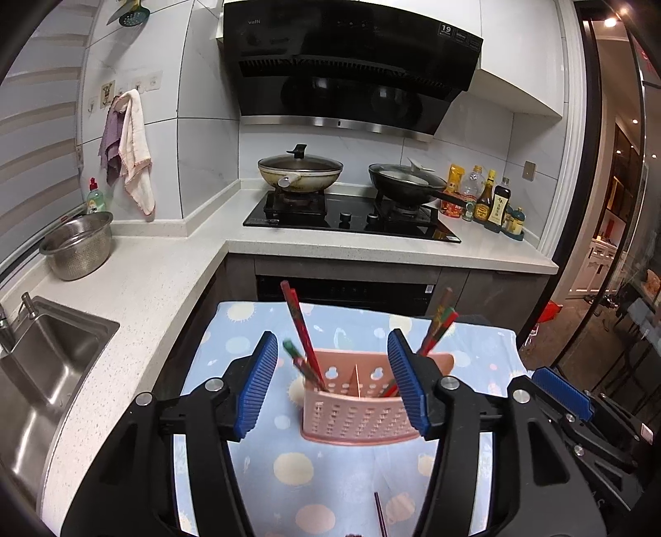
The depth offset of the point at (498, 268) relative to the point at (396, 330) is 66.3 cm.
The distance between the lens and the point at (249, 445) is 28.3 cm.
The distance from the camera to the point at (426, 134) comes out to 101.2 cm.
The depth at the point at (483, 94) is 87.8 cm.
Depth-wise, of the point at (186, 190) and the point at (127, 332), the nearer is the point at (127, 332).
